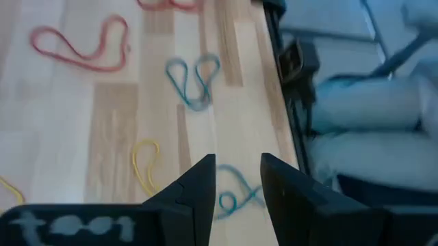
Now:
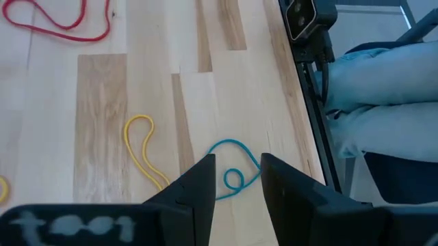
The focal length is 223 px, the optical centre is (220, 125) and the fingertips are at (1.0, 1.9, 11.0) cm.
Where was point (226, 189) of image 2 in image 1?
[221, 209]
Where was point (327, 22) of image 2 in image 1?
[312, 71]
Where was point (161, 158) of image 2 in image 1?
[164, 179]
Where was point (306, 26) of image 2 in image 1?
[295, 72]
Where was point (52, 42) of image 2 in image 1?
[72, 69]
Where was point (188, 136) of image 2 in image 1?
[189, 161]
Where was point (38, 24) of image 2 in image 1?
[61, 53]
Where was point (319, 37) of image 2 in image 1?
[306, 82]
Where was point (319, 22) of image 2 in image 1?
[305, 70]
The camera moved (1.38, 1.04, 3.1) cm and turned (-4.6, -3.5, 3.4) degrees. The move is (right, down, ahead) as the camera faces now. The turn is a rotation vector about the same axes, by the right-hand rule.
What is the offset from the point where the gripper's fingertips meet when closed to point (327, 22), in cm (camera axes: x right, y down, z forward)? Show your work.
In image 1: (312, 71)
Lens distortion: small
Corrected for the turn = (312, 71) rotated by (4.6, 3.5, -3.4) degrees = (327, 44)
Parallax in y = 44 - 22 = 22 px
Pixels from centre = 44 - 125 = -81 px
Depth = (focal length * move down - pixels from centre * move ahead) / parallax = (223 * 1.04 - (-81) * 3.1) / 22 = (231.92 - (-251.1)) / 22 = 483.02 / 22 = 22.0 cm
Right of the camera: about 10.7 cm
Down from the camera: about -10.3 cm
Offset = (right, down, depth) - fingertips = (10.7, -10.3, 22.0) - (1.0, 1.9, 11.0) = (9.7, -12.2, 11.0) cm
Between the fingers? no
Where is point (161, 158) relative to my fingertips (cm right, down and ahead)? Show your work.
In image 1: (164, 179)
Lens distortion: small
Corrected for the turn = (164, 179) rotated by (4.6, 3.5, -3.4) degrees = (182, 163)
Parallax in x = 182 - 161 = 21 px
Pixels from centre = 182 - 220 = -38 px
Depth = (focal length * move right - pixels from centre * move ahead) / parallax = (223 * 1.38 - (-38) * 3.1) / 21 = (307.74 - (-117.8)) / 21 = 425.54 / 21 = 20.3 cm
Right of the camera = (x - centre x) * depth / focal length = (161 - 220) * 20.3 / 223 = -5.4 cm
Down from the camera = (y - centre y) * depth / focal length = (158 - 125) * 20.3 / 223 = 3.0 cm
Offset = (right, down, depth) - fingertips = (-5.4, 3.0, 20.3) - (1.0, 1.9, 11.0) = (-6.4, 1.1, 9.3) cm
Between the fingers? no
